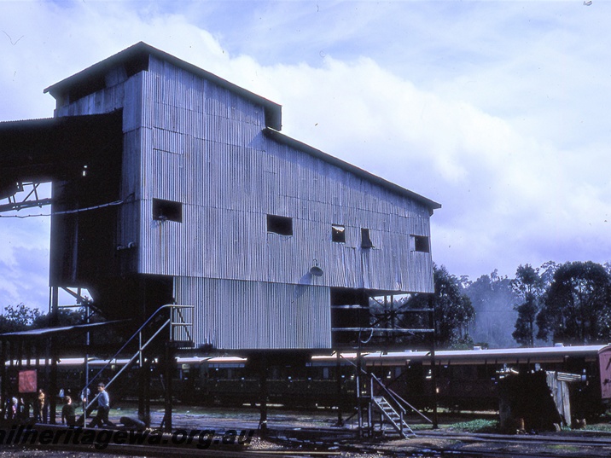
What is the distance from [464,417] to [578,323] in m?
47.0

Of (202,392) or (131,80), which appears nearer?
(131,80)

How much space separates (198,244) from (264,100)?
674 cm

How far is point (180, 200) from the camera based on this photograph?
81.5ft

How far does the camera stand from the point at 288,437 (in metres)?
24.5

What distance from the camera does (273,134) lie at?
27.8 metres

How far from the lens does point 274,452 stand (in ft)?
60.4

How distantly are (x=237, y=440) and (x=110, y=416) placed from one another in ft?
56.8

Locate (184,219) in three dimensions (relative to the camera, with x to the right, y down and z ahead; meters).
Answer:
(-4.33, -0.34, 24.86)

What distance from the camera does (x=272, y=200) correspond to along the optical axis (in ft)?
90.5

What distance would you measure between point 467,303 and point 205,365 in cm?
4288

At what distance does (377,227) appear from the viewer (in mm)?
30732

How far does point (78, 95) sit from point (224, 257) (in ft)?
30.0

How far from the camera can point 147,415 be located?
929 inches

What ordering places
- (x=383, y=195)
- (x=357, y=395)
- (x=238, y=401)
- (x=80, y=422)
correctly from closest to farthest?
(x=80, y=422) < (x=357, y=395) < (x=383, y=195) < (x=238, y=401)

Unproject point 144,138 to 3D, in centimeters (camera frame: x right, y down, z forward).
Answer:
(-561, -316, 2422)

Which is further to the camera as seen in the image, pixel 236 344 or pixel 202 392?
pixel 202 392

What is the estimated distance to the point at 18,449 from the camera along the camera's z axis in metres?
19.7

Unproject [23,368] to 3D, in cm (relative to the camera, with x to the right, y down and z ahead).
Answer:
(-1000, 493, 2466)

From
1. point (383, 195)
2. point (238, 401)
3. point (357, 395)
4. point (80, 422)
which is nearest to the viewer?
point (80, 422)

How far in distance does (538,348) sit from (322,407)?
1272 cm

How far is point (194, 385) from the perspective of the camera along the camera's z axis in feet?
147

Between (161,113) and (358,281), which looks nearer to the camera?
(161,113)
